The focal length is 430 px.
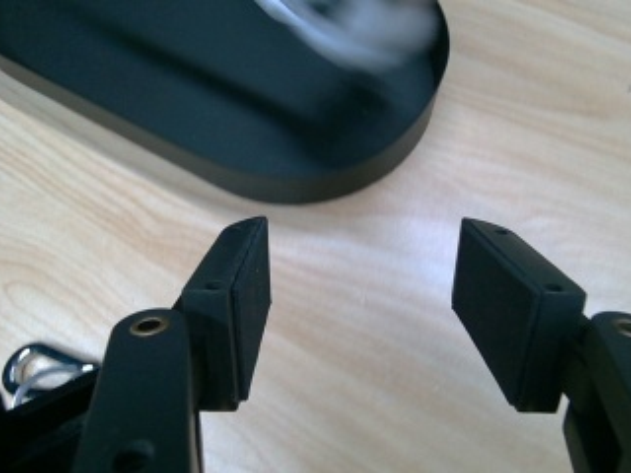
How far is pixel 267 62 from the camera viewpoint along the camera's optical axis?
0.794 ft

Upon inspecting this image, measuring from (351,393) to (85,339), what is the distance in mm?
121

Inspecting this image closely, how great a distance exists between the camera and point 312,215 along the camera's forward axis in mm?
209

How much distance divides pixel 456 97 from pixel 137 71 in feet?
0.588

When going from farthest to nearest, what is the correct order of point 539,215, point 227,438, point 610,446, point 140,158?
point 140,158, point 539,215, point 227,438, point 610,446

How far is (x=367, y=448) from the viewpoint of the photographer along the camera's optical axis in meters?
0.172

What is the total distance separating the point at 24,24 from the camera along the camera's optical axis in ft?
0.866

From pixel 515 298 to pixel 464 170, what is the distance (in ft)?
0.481

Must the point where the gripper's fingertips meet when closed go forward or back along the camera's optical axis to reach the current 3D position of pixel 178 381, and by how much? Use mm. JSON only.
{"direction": "back", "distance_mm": 53}

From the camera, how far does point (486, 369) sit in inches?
7.05

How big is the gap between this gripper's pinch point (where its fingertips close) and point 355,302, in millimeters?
84

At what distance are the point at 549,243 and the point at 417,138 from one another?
8.0 cm

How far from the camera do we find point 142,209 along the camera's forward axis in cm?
21.6

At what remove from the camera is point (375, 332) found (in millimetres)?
188

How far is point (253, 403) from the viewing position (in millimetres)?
181

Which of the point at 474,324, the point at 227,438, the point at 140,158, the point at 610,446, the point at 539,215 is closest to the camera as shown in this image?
the point at 610,446

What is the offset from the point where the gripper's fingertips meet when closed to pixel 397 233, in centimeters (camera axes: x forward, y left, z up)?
(9.1, -2.7, 0.8)

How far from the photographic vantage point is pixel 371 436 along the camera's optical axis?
173 mm

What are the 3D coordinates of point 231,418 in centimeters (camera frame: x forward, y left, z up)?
(17.9, 3.5, -7.6)

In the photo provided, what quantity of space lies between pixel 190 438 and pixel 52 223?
0.672ft

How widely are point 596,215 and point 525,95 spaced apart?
0.245ft

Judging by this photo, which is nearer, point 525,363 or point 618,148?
point 525,363

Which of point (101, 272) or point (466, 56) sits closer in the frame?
point (101, 272)

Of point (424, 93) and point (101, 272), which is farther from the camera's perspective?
point (424, 93)

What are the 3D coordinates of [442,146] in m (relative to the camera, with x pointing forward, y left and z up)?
(0.219, -0.066, 0.046)

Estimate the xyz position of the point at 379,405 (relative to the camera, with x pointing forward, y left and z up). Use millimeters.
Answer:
(177, -27, -70)

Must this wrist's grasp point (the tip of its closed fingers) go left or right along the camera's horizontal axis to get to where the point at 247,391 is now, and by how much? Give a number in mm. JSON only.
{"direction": "left", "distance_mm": 25}
